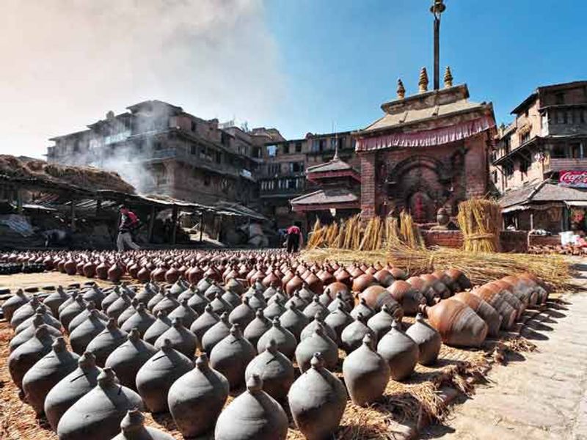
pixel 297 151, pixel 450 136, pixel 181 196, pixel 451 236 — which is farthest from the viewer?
pixel 297 151

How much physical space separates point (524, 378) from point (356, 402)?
1415 millimetres

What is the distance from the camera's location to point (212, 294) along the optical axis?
163 inches

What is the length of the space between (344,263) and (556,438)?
5.33 meters

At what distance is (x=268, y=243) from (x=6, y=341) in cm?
2754

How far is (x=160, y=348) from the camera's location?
7.03 ft

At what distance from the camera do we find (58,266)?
7.96 m

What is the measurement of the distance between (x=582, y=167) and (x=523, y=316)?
1151 inches

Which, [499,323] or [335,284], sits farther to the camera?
[335,284]

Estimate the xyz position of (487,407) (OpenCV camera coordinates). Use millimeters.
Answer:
(1188, 1147, 2070)

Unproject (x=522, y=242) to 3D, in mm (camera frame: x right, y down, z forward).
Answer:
(6784, 664, 10039)

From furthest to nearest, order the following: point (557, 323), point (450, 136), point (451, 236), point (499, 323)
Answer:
1. point (450, 136)
2. point (451, 236)
3. point (557, 323)
4. point (499, 323)

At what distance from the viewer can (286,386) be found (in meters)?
2.01

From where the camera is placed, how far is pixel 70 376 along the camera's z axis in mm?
1754

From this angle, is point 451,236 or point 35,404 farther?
point 451,236

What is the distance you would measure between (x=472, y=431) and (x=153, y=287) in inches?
144

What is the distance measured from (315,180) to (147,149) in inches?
799

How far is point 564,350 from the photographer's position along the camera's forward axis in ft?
10.3

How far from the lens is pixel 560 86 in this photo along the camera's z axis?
91.5 ft

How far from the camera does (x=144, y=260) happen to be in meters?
7.39

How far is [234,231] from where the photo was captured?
97.6ft

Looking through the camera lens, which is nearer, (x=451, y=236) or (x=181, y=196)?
(x=451, y=236)

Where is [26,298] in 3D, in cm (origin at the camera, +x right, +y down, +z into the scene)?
(-297, 88, 377)
